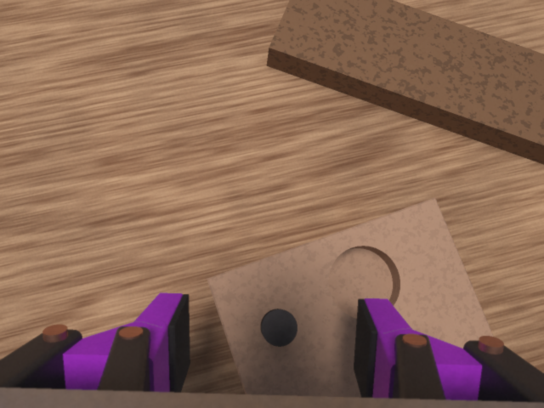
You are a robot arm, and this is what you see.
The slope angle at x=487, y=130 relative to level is 89 deg.
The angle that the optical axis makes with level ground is 78 deg.
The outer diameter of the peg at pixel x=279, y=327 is 0.011 metres.
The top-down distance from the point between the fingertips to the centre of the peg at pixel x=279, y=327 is 0.004 metres.
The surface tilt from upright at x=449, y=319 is 90 deg.
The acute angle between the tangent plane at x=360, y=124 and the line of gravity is 90 deg.
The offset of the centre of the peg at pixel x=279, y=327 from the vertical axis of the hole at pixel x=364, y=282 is 0.031 metres.
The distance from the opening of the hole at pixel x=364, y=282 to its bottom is 0.008 metres.
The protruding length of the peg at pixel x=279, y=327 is 0.006 metres.
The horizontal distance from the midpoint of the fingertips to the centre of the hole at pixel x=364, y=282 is 0.034 metres.
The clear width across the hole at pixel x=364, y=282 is 0.023 metres.
